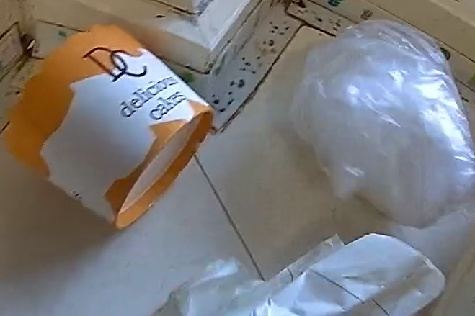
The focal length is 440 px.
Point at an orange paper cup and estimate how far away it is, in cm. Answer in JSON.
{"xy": [111, 135], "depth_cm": 11.3}
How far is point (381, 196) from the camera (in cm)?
12.9
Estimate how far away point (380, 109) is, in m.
0.131
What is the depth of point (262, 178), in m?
0.169
